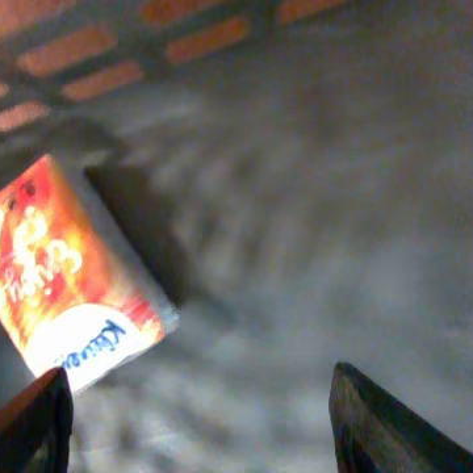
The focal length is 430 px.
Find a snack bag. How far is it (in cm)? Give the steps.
Position in the image: (84, 309)
Endpoints: (0, 191), (118, 363)
Size in pixels = √((118 − 0)² + (363 − 191)²) = 209 px
True size ≈ 9.4 cm
Distance = focal length × true size ÷ size in pixels = 430 × 9.4 ÷ 209 = 19.3 cm
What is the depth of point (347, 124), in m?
0.185
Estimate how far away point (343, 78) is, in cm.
18.4
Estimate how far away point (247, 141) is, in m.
0.194
